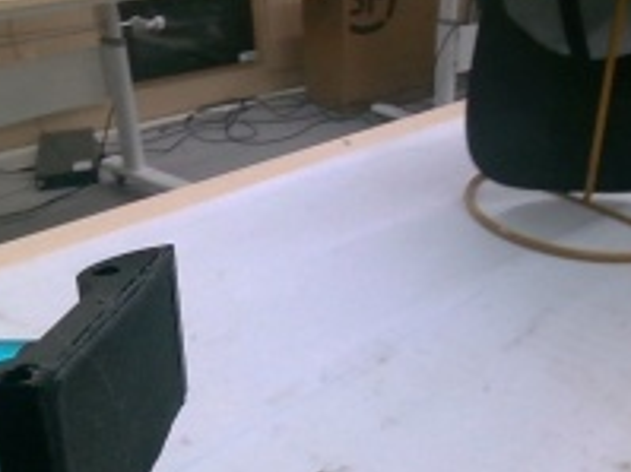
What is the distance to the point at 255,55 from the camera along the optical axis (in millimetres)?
2942

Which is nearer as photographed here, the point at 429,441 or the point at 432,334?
the point at 429,441

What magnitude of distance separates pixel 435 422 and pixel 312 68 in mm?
2714

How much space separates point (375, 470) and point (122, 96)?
6.183 feet

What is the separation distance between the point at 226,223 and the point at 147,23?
2.360 metres

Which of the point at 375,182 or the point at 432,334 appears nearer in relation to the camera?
the point at 432,334

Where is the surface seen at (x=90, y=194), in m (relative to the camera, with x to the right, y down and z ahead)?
(-0.663, -0.119, 2.112)

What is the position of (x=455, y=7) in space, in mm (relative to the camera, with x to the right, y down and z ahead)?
(466, -753, 2299)

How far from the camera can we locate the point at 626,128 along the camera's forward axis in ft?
1.416

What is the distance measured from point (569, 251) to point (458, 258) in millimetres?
64

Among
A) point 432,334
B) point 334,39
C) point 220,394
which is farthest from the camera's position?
point 334,39

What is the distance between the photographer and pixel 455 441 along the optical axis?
0.263 meters

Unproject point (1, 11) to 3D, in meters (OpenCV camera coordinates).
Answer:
(-0.561, -0.403, 1.309)

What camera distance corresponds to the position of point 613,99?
16.84 inches

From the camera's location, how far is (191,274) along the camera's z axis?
0.391 meters

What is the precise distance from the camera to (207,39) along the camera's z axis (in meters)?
2.810

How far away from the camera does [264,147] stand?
95.83 inches

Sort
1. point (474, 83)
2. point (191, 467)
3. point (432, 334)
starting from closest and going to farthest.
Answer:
point (191, 467) < point (432, 334) < point (474, 83)

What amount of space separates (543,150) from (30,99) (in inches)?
67.27

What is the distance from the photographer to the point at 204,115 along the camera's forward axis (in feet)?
9.207

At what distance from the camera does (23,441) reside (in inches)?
2.73

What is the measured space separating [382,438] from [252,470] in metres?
0.052
